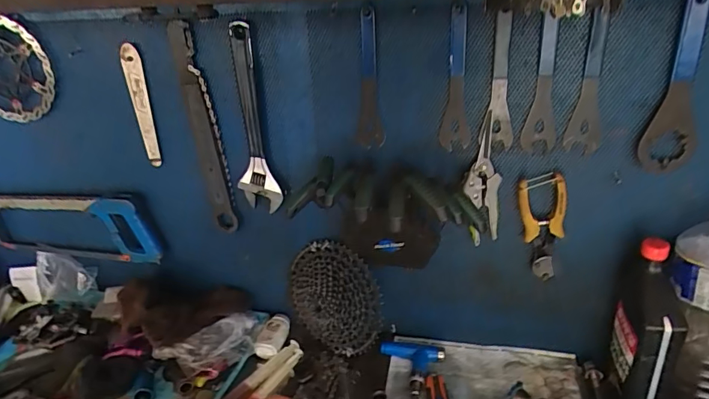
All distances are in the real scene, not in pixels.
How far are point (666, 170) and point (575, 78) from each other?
169 mm

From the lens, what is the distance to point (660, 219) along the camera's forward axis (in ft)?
2.117

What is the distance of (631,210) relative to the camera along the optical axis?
0.647 metres

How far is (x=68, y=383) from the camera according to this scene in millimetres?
782

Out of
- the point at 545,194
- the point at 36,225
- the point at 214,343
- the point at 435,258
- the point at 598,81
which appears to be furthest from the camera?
the point at 36,225

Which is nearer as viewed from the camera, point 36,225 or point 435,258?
point 435,258

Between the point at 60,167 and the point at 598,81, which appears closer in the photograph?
the point at 598,81

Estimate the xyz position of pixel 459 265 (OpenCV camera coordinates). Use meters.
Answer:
(0.164, 0.103, 0.748)

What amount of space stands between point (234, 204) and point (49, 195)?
367 millimetres

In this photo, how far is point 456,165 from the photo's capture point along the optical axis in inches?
26.53

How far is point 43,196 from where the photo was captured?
2.922 ft

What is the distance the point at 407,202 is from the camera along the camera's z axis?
666mm

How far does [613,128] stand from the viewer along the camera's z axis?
614mm

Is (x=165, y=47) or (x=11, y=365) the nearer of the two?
(x=165, y=47)

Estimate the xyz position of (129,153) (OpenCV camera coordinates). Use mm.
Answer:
(-382, -78, 814)

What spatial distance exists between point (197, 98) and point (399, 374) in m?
0.540

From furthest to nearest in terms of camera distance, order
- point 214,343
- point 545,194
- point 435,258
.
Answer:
point 214,343
point 435,258
point 545,194

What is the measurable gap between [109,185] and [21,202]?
0.666 feet

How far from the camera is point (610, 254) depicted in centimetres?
68.4

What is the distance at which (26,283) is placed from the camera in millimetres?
1007

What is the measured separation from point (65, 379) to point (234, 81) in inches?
22.29

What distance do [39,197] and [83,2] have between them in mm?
545

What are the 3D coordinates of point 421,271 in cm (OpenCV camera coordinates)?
(10.7, 11.5, 76.6)
